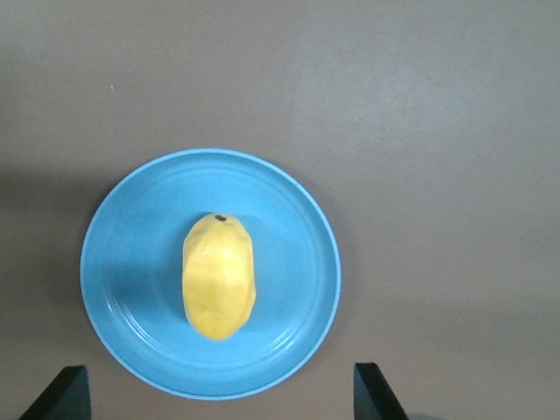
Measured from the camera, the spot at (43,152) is 34 centimetres away.
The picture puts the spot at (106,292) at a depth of 34 centimetres.
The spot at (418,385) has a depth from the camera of 38 centimetres.
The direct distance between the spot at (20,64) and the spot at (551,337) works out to 47 centimetres.
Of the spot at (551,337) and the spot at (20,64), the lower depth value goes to the spot at (20,64).
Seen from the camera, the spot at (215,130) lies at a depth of 34 centimetres.
